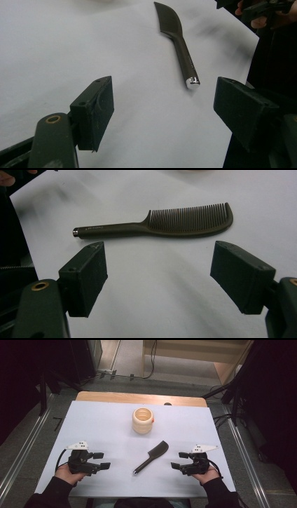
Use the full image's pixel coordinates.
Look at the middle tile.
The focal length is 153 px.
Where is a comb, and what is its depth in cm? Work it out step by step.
Pixel: (165, 224)
Edge pixels: (72, 233), (232, 217)
Size in pixels = sqrt((232 - 72)^2 + (233 - 217)^2) = 161 px
Physical size ≈ 21.3 cm
Distance = focal length * physical size / size in pixels = 153 * 21.3 / 161 = 20.2 cm
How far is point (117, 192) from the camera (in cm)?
28.2
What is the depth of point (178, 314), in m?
0.137
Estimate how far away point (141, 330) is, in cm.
14.0
